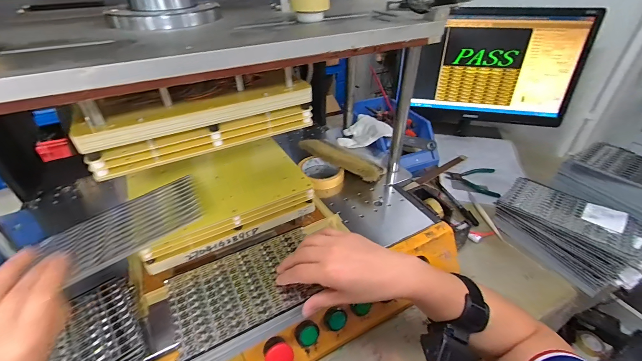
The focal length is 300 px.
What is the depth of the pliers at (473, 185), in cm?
72.1
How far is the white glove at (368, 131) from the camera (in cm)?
72.4
